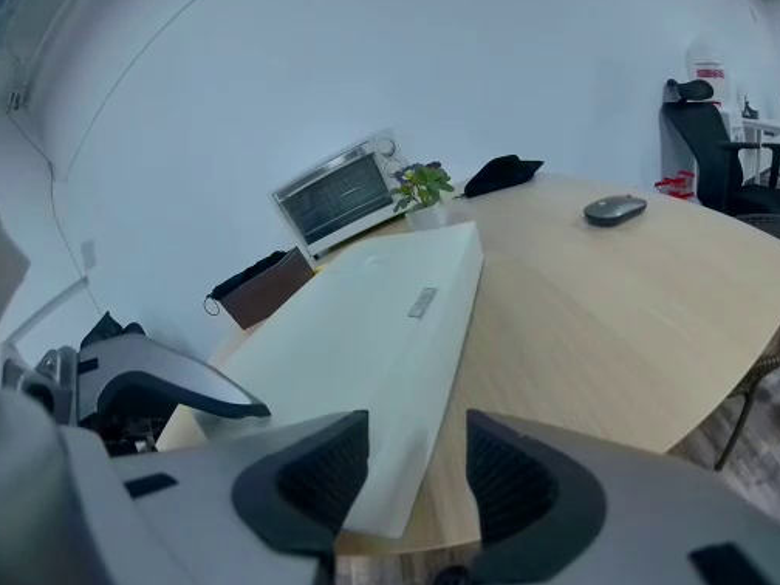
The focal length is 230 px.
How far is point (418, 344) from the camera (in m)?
0.145
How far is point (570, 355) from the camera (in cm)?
15.1
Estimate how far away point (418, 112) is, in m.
0.749
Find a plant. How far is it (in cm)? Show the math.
Location: (420, 186)
Endpoints: (397, 190), (449, 179)
Size in the image = √((449 − 397)² + (190 − 179)²) = 53 px
Real size ≈ 9.8 cm
Distance = focal length × real size ÷ size in the image = 230 × 9.8 ÷ 53 = 42.5 cm
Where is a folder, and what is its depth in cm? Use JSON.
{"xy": [370, 318], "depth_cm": 17.2}
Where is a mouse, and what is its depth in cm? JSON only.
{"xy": [615, 209], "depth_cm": 24.7}
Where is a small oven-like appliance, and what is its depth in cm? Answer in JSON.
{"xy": [333, 195], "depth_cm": 65.3}
